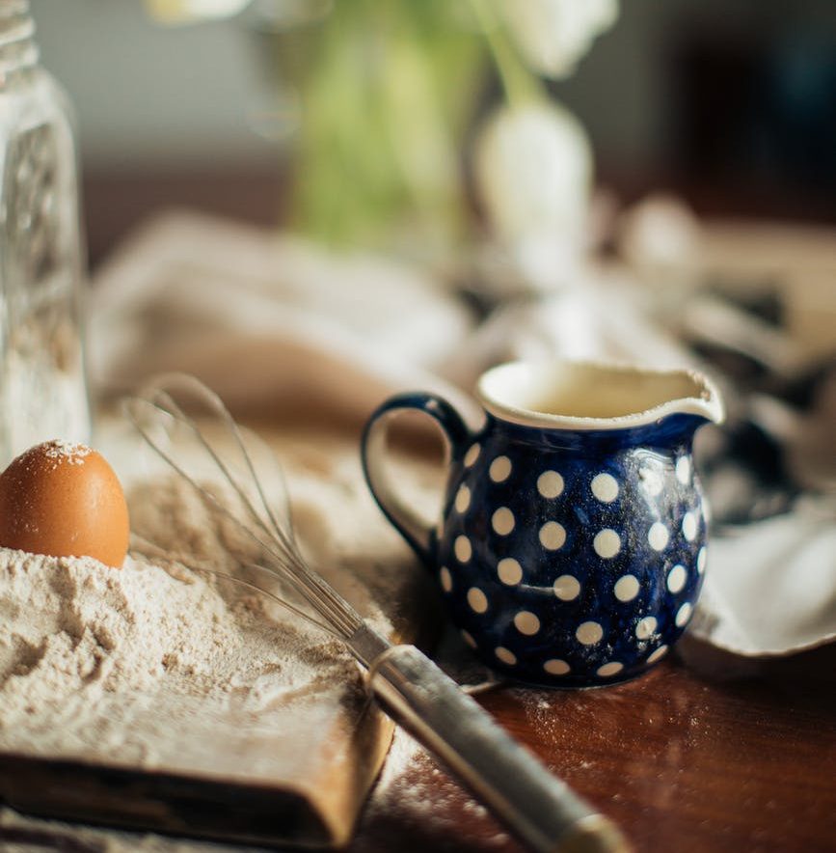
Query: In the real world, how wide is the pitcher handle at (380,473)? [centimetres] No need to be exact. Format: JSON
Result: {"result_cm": 3}
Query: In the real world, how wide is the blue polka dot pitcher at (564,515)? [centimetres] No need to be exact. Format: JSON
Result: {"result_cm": 9}
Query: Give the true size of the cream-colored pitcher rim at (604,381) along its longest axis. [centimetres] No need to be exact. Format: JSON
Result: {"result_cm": 7}
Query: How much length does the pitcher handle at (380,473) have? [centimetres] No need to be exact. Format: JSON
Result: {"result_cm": 5}
